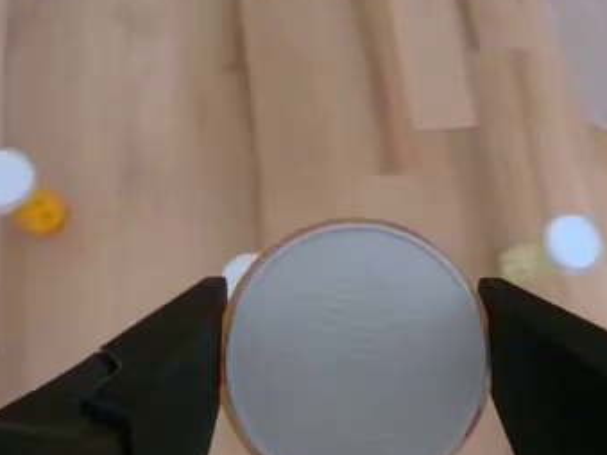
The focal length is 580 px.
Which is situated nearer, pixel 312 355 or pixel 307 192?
pixel 312 355

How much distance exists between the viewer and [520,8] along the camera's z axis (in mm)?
377

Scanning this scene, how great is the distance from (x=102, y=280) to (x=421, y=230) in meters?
0.175

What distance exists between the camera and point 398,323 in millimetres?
100

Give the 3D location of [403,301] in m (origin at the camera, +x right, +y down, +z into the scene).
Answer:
(0.017, 0.013, 0.101)

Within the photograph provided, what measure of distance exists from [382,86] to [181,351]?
0.300 meters

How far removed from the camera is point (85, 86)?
332 millimetres

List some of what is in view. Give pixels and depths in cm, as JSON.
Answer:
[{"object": "white-capped amber plastic pill bottle", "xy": [351, 357], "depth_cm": 9.9}]

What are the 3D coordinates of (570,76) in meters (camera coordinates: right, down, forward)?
(0.171, -0.097, 0.366)

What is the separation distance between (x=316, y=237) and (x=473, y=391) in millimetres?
37

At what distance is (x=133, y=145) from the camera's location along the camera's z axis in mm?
325

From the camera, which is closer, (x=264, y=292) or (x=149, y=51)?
(x=264, y=292)

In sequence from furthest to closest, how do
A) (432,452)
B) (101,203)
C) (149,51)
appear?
1. (149,51)
2. (101,203)
3. (432,452)

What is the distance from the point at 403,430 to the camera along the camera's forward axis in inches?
3.85

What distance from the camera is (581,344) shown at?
7.8 cm

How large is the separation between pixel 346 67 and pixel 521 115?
113 mm

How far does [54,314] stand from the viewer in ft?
0.976

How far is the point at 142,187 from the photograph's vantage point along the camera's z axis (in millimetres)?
320
